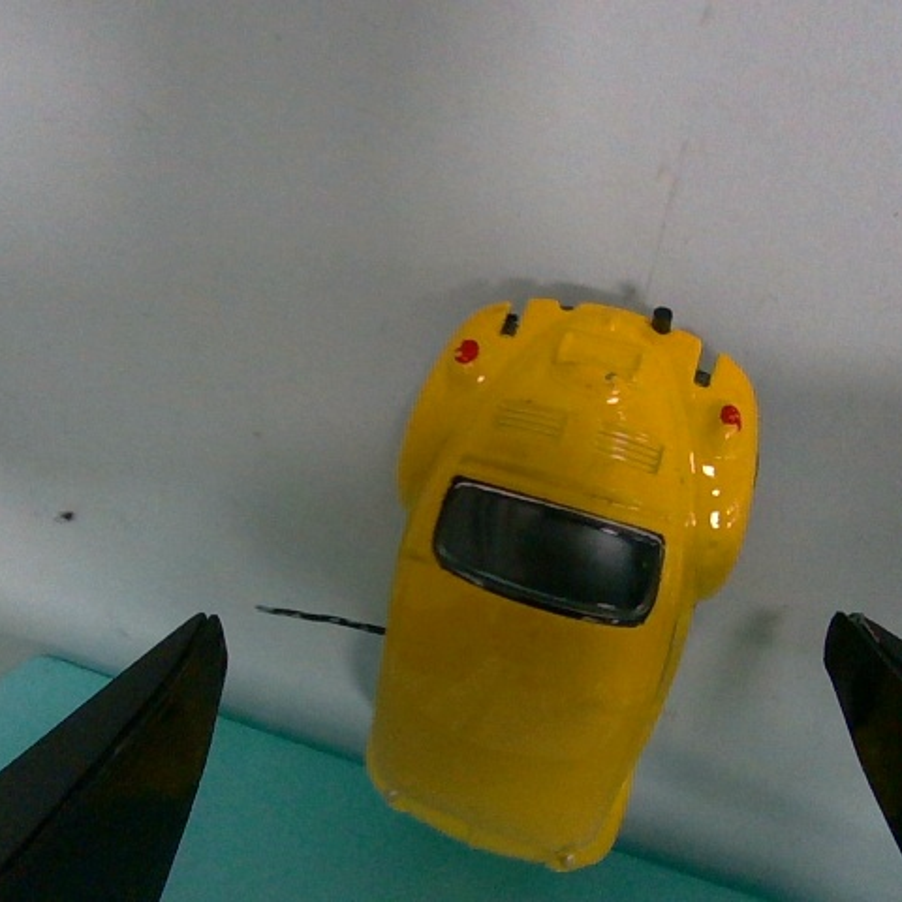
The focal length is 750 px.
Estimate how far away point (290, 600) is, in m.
0.156
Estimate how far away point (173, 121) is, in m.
0.113
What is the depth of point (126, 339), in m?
0.136
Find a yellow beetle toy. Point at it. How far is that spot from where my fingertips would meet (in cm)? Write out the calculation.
Where the fingertips would meet: pixel (512, 620), depth ≈ 10.2 cm
Yellow beetle toy: pixel (559, 622), depth ≈ 8.7 cm
Ahead = object depth - fingertip depth = 8.7 - 10.2 = -1.5 cm
Right of the fingertips ≈ 0.4 cm
Down from the fingertips ≈ -0.3 cm
Distance = √(ahead² + right² + down²) = √((-1.5)² + 0.4² + (-0.3)²) = 1.6 cm
